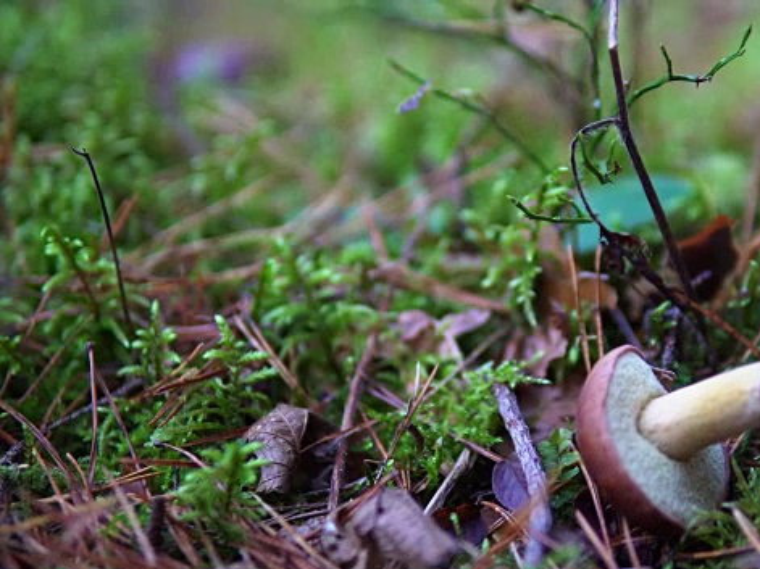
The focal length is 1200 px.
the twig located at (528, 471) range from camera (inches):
11.9
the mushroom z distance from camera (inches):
11.1
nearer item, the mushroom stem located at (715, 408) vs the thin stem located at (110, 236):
mushroom stem
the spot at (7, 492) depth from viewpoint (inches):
11.8
